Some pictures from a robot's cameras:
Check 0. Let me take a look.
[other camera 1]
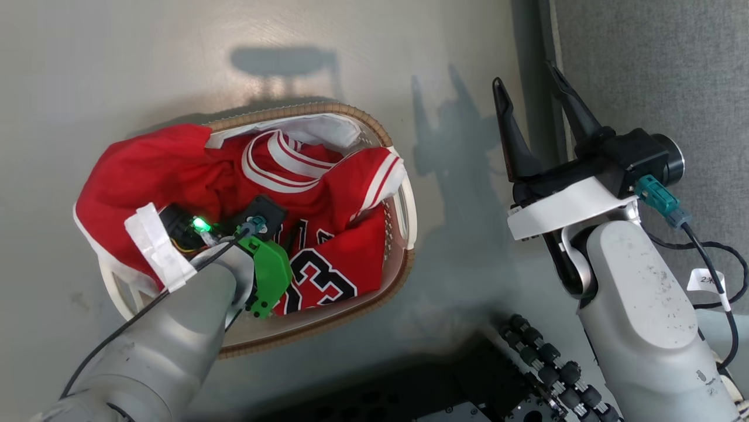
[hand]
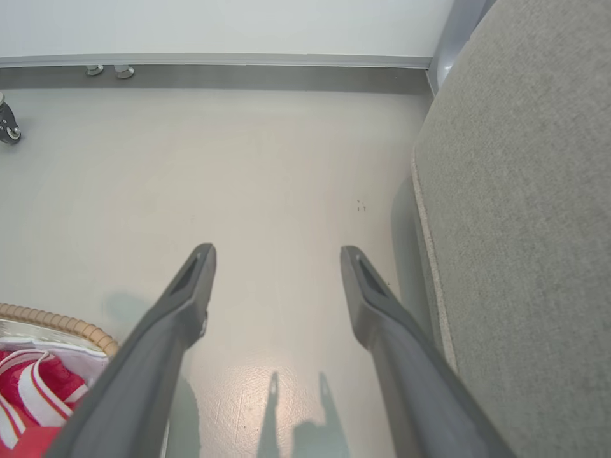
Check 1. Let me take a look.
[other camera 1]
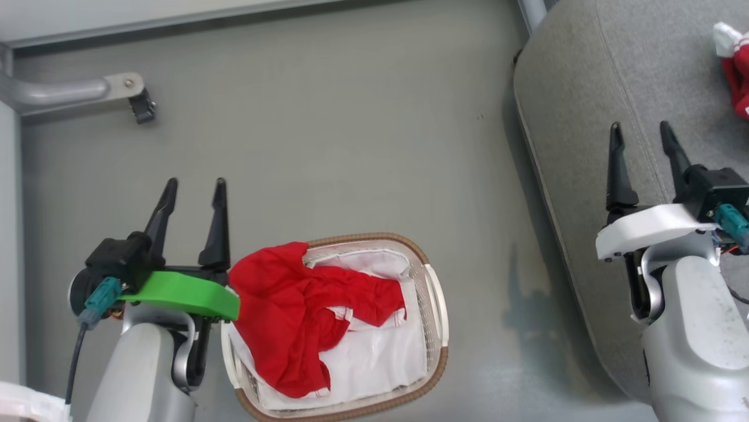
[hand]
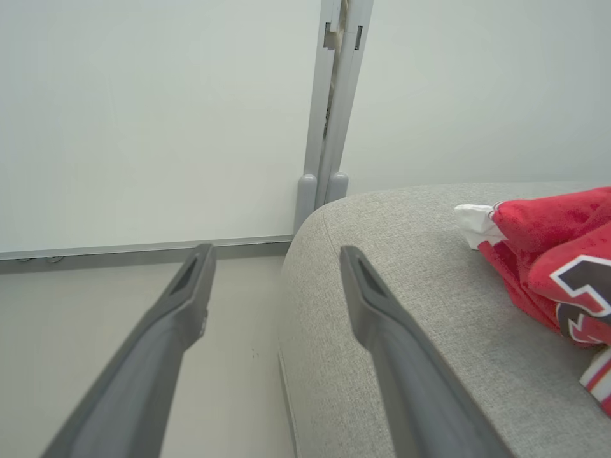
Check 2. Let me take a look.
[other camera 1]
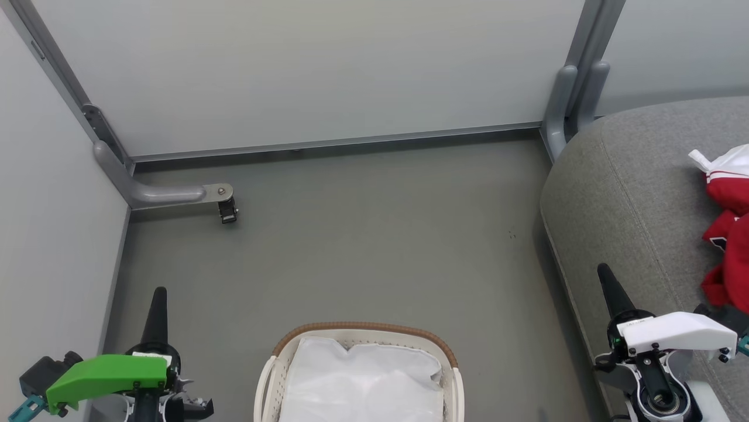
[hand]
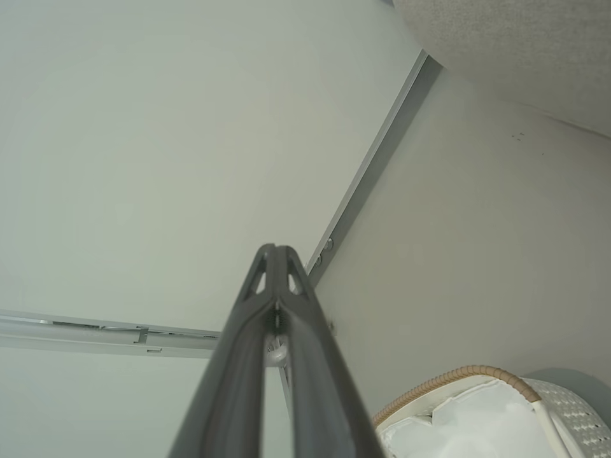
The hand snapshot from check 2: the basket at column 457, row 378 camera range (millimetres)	401
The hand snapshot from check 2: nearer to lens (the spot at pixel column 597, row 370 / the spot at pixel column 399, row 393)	spot at pixel column 597, row 370
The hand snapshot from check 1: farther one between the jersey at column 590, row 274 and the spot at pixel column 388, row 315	jersey at column 590, row 274
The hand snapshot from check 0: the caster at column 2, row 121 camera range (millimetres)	446
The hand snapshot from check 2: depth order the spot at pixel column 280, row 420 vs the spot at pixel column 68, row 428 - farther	spot at pixel column 280, row 420
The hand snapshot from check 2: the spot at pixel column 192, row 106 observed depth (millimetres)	586
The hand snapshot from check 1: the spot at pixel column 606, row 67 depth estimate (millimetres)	658
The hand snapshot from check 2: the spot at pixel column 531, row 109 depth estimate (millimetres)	517
